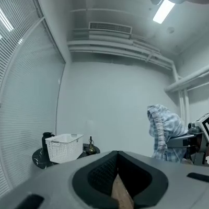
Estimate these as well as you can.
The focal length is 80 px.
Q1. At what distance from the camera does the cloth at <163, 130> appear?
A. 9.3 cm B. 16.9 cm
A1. B

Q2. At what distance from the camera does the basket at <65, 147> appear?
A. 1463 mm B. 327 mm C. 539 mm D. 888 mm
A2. C

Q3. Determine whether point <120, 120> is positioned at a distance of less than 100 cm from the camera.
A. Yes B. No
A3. B

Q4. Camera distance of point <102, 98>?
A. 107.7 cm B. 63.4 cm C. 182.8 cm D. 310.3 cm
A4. C

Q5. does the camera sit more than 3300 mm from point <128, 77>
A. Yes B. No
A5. B

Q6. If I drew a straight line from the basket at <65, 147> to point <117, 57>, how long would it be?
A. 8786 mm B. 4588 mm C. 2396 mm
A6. C

